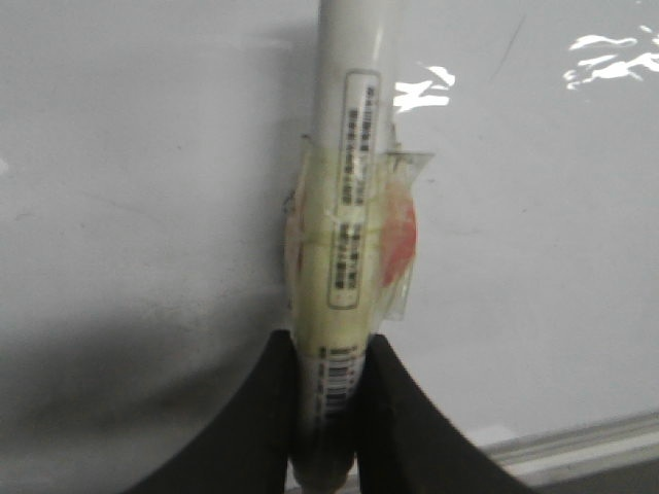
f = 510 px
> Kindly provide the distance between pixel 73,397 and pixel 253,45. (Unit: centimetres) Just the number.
10.7
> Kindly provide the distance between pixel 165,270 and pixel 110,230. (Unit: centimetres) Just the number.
1.7
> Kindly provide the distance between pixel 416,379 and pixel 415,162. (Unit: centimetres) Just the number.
7.1
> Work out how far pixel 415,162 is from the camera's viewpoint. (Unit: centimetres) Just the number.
12.9
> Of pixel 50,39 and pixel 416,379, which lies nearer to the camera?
pixel 50,39
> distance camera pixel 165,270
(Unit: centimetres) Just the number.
13.4
